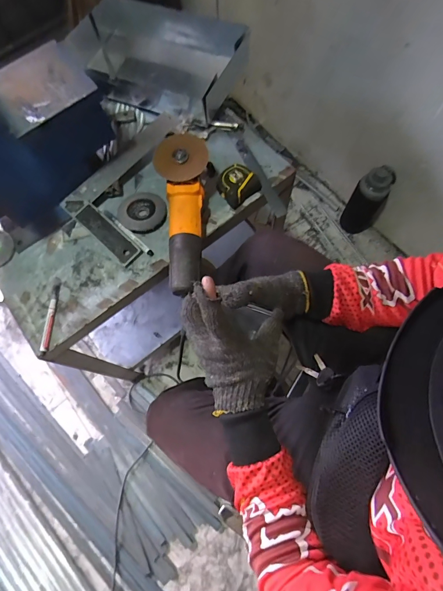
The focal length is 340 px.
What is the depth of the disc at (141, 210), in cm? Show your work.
Edges: (117, 213), (167, 213)
True span across the line of sight: about 10.1 cm
Span in pixels = 167 - 117 = 50 px
Depth = focal length * true span / span in pixels = 340 * 10.1 / 50 = 68.7 cm
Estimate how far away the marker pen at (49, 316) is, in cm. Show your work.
Edges: (58, 279), (42, 354)
True span across the line of sight: about 14.0 cm
Span in pixels = sqrt((58 - 42)^2 + (354 - 279)^2) = 77 px
Depth = focal length * true span / span in pixels = 340 * 14.0 / 77 = 61.8 cm
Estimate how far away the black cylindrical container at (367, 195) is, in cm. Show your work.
Edges: (386, 165), (350, 234)
True span across the line of sight: about 25.5 cm
Span in pixels = sqrt((386 - 350)^2 + (234 - 165)^2) = 78 px
Depth = focal length * true span / span in pixels = 340 * 25.5 / 78 = 111.2 cm
